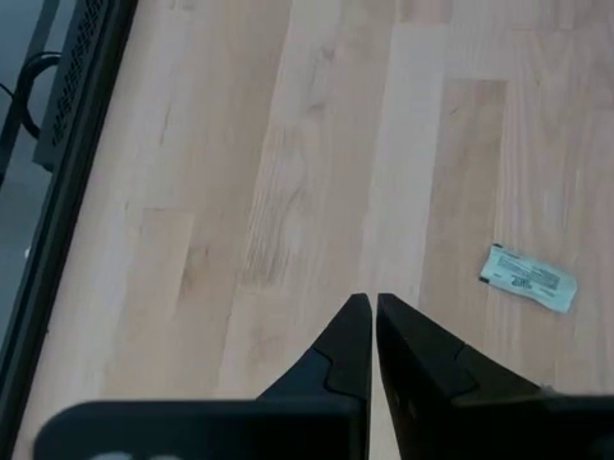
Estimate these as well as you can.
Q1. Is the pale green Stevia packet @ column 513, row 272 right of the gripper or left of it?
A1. Relative to the gripper, the pale green Stevia packet @ column 513, row 272 is on the right.

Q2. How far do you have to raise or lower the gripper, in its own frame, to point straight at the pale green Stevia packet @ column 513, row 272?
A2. The gripper's vertical error to the pale green Stevia packet @ column 513, row 272, expressed in its own frame, is 6.8 cm down.

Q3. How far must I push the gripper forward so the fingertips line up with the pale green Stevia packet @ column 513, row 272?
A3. Counting only the direction the gripper points, the pale green Stevia packet @ column 513, row 272 is ahead of the jaw tips by 16.6 cm.

